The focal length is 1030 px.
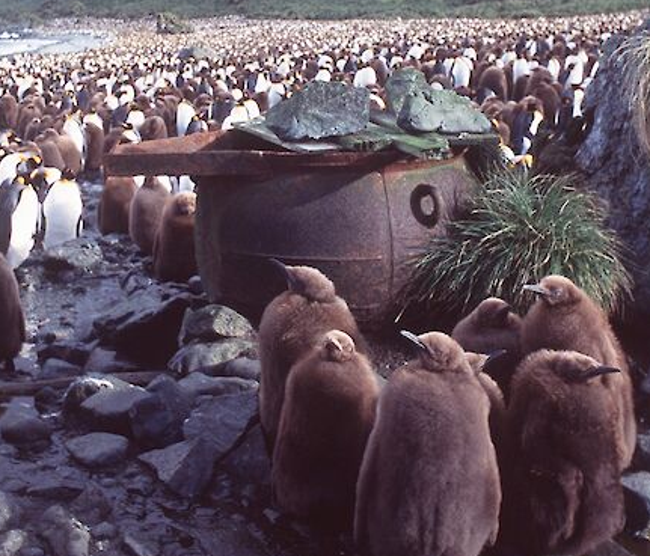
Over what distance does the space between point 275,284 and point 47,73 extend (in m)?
25.0

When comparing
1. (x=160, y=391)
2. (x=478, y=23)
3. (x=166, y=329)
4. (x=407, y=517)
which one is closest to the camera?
(x=407, y=517)

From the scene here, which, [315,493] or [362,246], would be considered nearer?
[315,493]

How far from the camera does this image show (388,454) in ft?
10.4

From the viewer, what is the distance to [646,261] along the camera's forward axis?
213 inches

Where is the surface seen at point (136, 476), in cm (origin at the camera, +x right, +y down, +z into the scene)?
(-76, 81, 415)

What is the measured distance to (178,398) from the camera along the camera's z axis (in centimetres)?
461

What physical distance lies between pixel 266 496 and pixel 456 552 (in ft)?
3.13

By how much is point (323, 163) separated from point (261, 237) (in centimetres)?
48

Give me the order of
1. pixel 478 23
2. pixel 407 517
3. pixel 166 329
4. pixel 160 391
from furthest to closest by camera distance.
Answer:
pixel 478 23, pixel 166 329, pixel 160 391, pixel 407 517

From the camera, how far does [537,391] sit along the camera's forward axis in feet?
10.9

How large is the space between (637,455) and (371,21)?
146ft

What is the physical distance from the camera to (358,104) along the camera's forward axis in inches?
208

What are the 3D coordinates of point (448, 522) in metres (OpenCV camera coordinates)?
(0.37, 0.74, 3.15)

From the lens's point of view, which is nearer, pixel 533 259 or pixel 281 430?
pixel 281 430

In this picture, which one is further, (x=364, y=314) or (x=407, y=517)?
(x=364, y=314)

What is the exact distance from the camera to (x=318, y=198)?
5.06 m

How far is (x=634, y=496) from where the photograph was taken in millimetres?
3733

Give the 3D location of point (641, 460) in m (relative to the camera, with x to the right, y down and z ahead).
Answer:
(1.24, 0.72, 4.11)

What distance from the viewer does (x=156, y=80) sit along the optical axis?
23.3 metres

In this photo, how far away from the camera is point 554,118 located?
11.6 meters

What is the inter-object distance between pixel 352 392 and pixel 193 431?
1052 mm

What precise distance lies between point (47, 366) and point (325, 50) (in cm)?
2478
